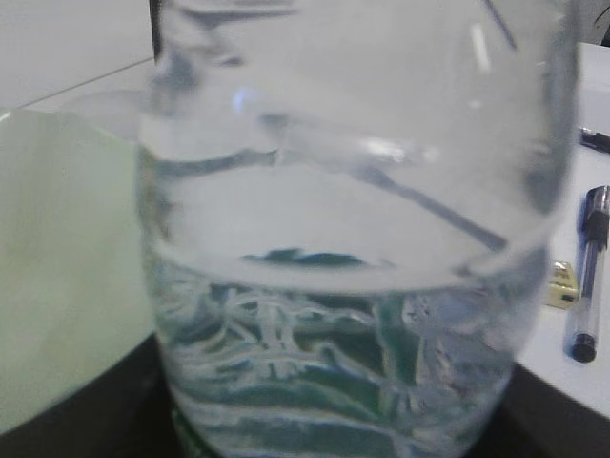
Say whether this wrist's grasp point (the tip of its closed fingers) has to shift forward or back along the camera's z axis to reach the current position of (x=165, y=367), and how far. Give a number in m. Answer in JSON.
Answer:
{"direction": "back", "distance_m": 0.031}

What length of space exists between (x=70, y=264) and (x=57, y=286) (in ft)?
0.037

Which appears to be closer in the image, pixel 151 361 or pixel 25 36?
pixel 151 361

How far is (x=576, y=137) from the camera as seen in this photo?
398 mm

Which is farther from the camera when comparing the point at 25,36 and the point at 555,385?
the point at 25,36

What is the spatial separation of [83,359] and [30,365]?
1.8 cm

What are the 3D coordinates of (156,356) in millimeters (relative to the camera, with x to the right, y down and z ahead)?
(-29, 27, 91)

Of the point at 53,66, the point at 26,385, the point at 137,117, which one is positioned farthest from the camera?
the point at 53,66

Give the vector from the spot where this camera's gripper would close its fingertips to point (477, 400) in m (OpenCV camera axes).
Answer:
(0.029, 0.002, -0.035)

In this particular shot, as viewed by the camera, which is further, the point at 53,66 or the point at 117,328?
the point at 53,66

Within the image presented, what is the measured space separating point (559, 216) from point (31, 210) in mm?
294

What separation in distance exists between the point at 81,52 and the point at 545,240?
1.442ft

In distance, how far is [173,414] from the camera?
92 millimetres

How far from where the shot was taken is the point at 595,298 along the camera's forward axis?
0.223 m

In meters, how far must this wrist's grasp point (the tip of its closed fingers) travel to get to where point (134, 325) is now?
0.096

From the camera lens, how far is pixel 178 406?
0.092 m

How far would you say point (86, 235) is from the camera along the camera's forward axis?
0.215 metres

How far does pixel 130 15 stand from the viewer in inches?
22.29

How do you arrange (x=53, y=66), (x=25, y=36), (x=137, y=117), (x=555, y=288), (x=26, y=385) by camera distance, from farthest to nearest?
(x=25, y=36) → (x=53, y=66) → (x=137, y=117) → (x=555, y=288) → (x=26, y=385)

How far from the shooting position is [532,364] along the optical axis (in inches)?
7.63

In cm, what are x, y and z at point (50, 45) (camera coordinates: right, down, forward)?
(-25.4, -16.8, 46.9)

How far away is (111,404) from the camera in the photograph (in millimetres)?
75

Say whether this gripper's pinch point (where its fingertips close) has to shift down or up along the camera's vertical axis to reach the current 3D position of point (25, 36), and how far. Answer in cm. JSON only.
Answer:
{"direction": "up", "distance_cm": 21.2}

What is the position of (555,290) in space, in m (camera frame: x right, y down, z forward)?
(0.113, 0.034, 0.215)

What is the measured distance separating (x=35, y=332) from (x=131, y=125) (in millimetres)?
208

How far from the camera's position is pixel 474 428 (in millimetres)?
87
